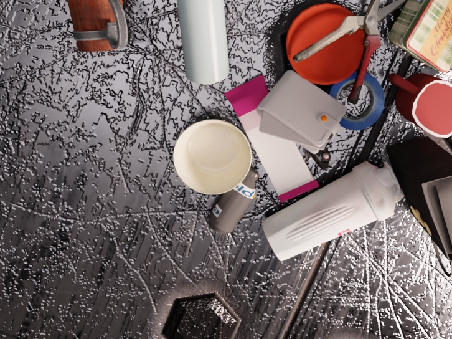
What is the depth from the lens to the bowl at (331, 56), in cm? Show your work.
Opposite edges: (325, 2), (325, 85)
Real size across the view ≈ 12.7 cm
Apparent size = 85 - 2 = 83 px
Focal length ≈ 570 px
Distance = focal length × real size / apparent size = 570 × 12.7 / 83 = 87.2 cm
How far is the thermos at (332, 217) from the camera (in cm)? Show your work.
Opposite edges: (269, 243), (396, 180)
Real size across the view ≈ 22.6 cm
Apparent size = √((396 - 269)² + (243 - 180)²) = 142 px
Distance = focal length × real size / apparent size = 570 × 22.6 / 142 = 90.7 cm
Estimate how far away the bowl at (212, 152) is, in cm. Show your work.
Opposite edges: (172, 156), (252, 156)
Real size across the view ≈ 12.2 cm
Apparent size = 252 - 172 = 80 px
Distance = focal length × real size / apparent size = 570 × 12.2 / 80 = 86.9 cm
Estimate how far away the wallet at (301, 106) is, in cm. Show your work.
Opposite edges: (266, 95), (331, 138)
Real size across the view ≈ 11.6 cm
Apparent size = √((331 - 266)² + (138 - 95)²) = 78 px
Distance = focal length × real size / apparent size = 570 × 11.6 / 78 = 84.8 cm
